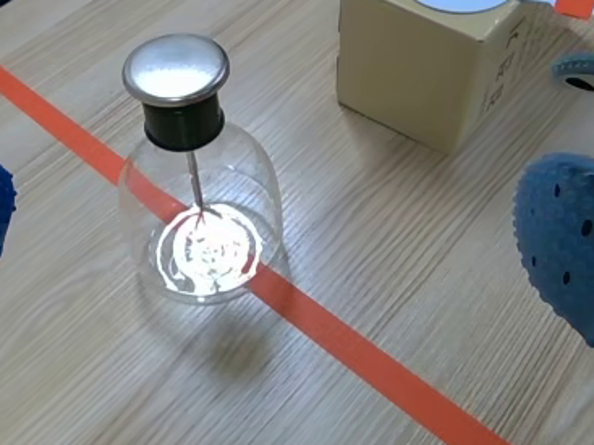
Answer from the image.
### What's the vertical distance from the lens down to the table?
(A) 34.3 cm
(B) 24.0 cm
(A) 34.3 cm

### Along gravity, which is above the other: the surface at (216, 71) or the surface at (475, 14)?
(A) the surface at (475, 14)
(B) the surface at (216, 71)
(B) the surface at (216, 71)

